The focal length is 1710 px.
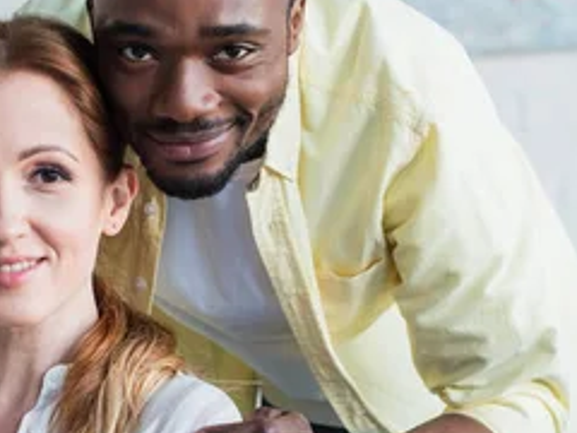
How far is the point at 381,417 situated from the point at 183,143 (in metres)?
0.59

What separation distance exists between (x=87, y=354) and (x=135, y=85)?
263mm

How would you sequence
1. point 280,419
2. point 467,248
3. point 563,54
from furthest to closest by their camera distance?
point 563,54 → point 467,248 → point 280,419

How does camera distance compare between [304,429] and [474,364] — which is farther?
[474,364]

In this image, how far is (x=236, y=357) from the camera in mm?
2164

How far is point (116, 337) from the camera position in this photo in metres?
1.61

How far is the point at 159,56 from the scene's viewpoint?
1.64m

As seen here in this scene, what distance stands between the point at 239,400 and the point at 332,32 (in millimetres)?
502

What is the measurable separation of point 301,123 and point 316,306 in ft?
0.69

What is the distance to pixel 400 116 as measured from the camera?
1905 mm

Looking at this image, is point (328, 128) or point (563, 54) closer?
point (328, 128)

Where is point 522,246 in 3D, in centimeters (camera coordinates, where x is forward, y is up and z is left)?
(197, -3, -27)

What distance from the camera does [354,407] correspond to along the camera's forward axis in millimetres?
2077

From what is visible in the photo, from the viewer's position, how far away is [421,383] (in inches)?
86.0

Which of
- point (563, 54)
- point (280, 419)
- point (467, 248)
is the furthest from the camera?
point (563, 54)

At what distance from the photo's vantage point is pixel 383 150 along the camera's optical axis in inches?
75.2

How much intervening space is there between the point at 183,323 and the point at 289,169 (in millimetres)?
304

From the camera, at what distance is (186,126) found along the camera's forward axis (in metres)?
1.65

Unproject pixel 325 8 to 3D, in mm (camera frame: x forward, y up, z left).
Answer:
(1988, 239, -42)

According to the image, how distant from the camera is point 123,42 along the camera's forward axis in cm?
164

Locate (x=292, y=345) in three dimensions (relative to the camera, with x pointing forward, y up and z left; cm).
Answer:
(209, -16, 0)

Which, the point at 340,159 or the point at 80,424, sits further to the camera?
the point at 340,159

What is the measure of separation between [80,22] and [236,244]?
1.03 feet
